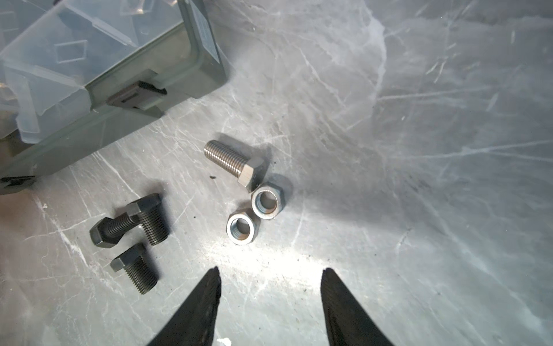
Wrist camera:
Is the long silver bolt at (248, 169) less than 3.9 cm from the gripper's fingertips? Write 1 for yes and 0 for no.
0
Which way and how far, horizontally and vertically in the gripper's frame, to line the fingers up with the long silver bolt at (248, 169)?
left by 1.4 cm, up by 2.5 cm
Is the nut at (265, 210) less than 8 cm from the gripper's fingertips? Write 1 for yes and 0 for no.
1
